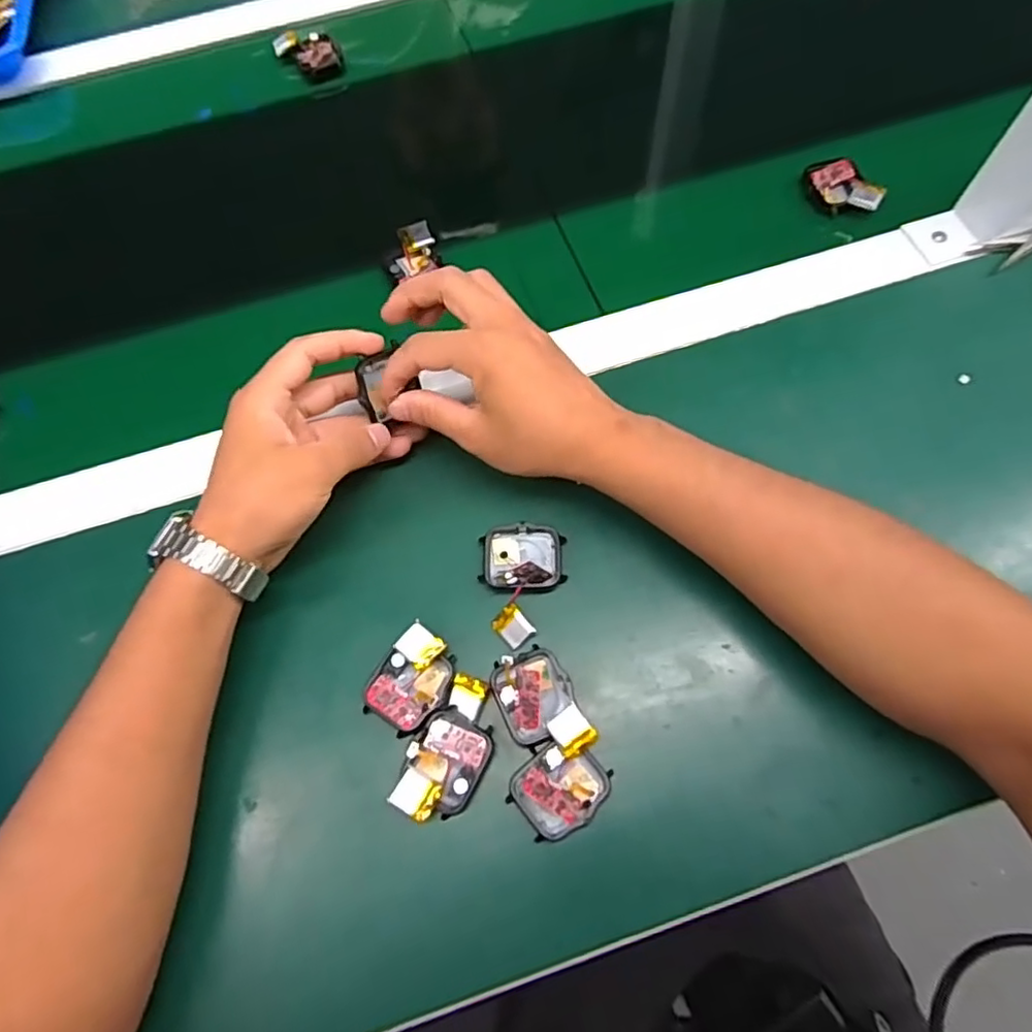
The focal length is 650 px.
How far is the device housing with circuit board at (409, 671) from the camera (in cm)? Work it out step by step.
Endpoints: (442, 639), (385, 721)
Physical size ≈ 5.3 cm
Apparent size = √((442 − 385)² + (721 − 639)²) = 100 px
Distance = focal length × physical size / apparent size = 650 × 5.3 / 100 = 34.5 cm
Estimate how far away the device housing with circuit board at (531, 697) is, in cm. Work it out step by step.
Endpoints: (505, 656), (542, 743)
Physical size ≈ 4.9 cm
Apparent size = √((542 − 505)² + (743 − 656)²) = 95 px
Distance = focal length × physical size / apparent size = 650 × 4.9 / 95 = 33.5 cm
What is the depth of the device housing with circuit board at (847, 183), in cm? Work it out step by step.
Endpoints: (804, 188), (884, 188)
Physical size ≈ 5.8 cm
Apparent size = 884 − 804 = 80 px
Distance = focal length × physical size / apparent size = 650 × 5.8 / 80 = 47.1 cm
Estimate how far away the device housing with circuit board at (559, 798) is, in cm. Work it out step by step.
Endpoints: (526, 819), (596, 759)
Physical size ≈ 4.6 cm
Apparent size = √((596 − 526)² + (819 − 759)²) = 92 px
Distance = focal length × physical size / apparent size = 650 × 4.6 / 92 = 32.5 cm
